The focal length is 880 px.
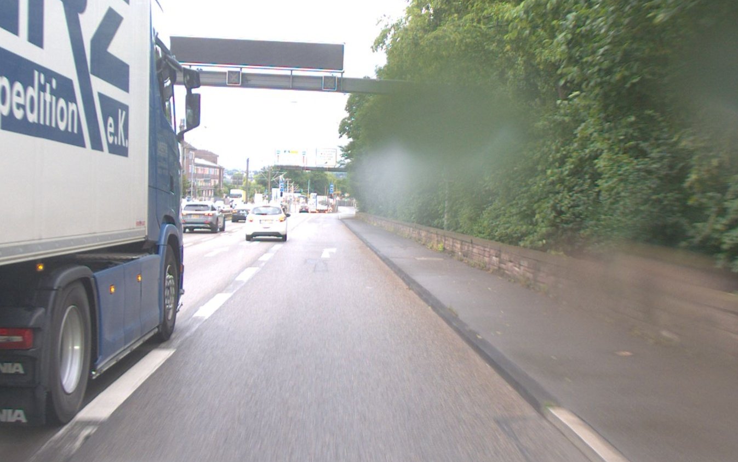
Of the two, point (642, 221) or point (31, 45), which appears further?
point (642, 221)

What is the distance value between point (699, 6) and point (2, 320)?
7.00 metres

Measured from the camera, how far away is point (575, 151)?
16.2 meters

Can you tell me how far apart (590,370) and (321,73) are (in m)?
24.1

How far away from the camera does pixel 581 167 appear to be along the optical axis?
52.6ft

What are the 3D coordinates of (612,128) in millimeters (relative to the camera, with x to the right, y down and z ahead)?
(3583, -1448, 13087)

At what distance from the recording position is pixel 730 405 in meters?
6.75

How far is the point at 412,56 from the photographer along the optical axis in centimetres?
1844

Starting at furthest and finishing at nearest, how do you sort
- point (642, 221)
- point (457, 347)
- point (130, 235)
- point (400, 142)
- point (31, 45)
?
point (400, 142)
point (642, 221)
point (457, 347)
point (130, 235)
point (31, 45)

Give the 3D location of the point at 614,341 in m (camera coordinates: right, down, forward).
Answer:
(2.73, 1.16, 9.94)

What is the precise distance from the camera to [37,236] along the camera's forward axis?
522cm

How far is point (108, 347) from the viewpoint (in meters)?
7.06

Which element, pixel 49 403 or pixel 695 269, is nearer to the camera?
pixel 49 403

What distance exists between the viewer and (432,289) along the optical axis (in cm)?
1553

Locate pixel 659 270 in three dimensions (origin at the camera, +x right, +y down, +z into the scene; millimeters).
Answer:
(4060, 529, 12484)

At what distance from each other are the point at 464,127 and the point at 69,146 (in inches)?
881

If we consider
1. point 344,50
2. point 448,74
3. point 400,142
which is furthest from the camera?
point 400,142

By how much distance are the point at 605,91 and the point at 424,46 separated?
568 centimetres

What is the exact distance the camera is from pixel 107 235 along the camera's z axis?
6.78 metres

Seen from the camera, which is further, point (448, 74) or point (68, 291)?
point (448, 74)

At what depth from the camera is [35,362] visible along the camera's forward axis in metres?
5.74

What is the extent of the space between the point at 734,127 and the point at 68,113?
727cm

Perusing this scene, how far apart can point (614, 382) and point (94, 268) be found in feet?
14.7
